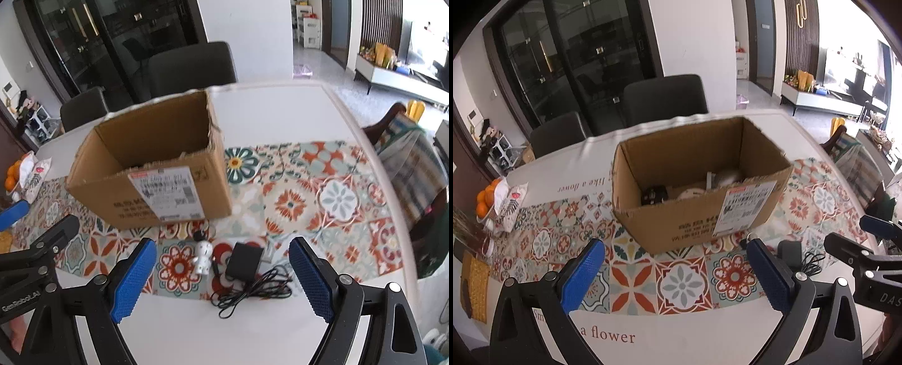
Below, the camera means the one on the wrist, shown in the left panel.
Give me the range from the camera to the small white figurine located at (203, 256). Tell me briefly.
The small white figurine located at (203, 256) lies at roughly 0.267 metres from the camera.

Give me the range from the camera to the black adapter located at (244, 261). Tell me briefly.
The black adapter located at (244, 261) lies at roughly 0.247 metres from the camera.

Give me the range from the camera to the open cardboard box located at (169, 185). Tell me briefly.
The open cardboard box located at (169, 185) lies at roughly 0.226 metres from the camera.

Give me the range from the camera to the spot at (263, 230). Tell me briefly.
The spot at (263, 230) lies at roughly 0.296 metres from the camera.

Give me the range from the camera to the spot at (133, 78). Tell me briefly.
The spot at (133, 78) lies at roughly 1.402 metres from the camera.

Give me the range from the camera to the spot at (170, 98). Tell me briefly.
The spot at (170, 98) lies at roughly 0.284 metres from the camera.

